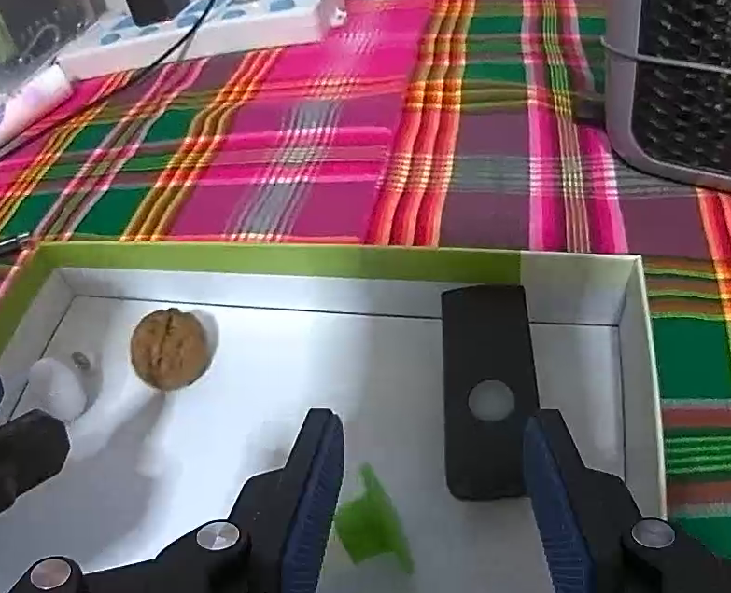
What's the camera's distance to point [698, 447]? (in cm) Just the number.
15.2
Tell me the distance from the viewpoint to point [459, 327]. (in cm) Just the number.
17.3
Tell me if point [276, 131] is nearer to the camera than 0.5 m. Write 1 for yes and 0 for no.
1
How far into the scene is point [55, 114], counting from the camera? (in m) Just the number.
0.402
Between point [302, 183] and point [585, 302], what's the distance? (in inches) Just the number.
5.8
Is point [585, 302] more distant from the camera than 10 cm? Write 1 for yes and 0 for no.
1
